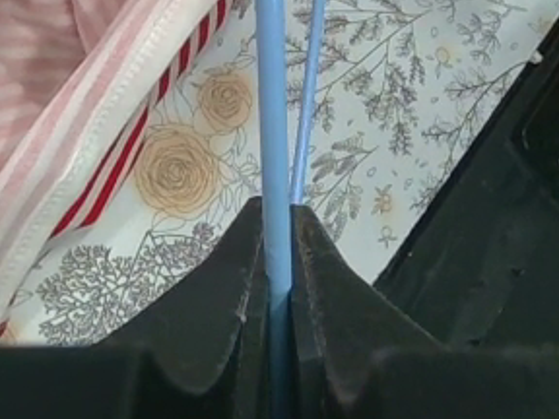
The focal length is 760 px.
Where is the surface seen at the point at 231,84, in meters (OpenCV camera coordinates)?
(-0.022, -0.058, 0.351)

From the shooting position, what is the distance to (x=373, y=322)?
0.088m

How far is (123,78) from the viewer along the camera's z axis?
0.255 m

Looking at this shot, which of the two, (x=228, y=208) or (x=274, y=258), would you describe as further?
(x=228, y=208)

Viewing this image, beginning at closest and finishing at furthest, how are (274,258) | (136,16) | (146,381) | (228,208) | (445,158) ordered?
(146,381) < (274,258) < (136,16) < (228,208) < (445,158)

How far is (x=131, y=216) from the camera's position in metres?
0.321

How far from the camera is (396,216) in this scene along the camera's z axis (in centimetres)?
38.8

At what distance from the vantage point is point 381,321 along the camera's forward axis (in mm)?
89

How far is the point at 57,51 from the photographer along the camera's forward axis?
0.312 m

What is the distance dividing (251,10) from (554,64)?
214 mm

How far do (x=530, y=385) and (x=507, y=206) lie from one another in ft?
1.347

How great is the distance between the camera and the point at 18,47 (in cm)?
30.5

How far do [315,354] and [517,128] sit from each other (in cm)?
38.9

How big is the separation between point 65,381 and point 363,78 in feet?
1.205

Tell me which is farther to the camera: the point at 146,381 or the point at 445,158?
the point at 445,158

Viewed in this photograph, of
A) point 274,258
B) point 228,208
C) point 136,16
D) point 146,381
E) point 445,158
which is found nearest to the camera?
point 146,381

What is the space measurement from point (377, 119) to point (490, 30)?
0.350 ft

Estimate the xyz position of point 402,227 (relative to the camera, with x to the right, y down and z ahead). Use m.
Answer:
(0.062, 0.009, 0.389)

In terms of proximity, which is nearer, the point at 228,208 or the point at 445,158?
the point at 228,208

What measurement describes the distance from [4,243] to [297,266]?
6.97 inches

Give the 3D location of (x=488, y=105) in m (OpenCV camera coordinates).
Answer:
(0.119, -0.059, 0.429)

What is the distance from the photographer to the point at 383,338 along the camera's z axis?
84 millimetres

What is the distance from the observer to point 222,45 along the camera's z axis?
1.151ft
